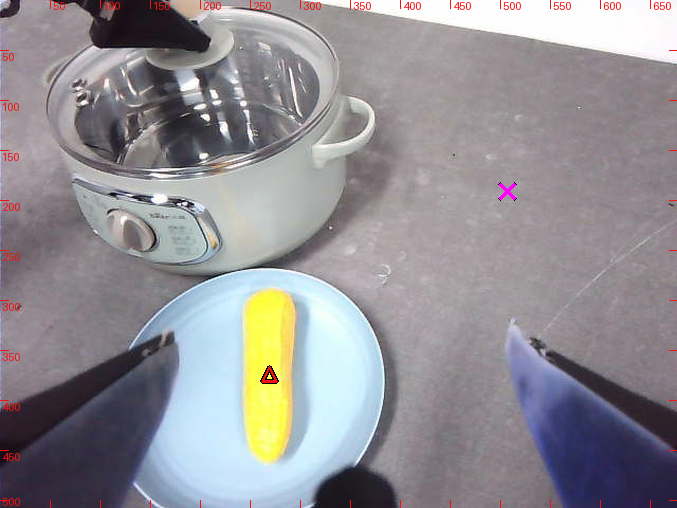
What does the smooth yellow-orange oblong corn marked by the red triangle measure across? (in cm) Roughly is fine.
3 cm
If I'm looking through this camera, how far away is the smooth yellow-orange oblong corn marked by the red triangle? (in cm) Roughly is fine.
34 cm
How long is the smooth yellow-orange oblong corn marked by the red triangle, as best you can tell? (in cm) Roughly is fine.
13 cm
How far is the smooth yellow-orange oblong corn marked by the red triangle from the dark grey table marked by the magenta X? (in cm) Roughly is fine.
31 cm
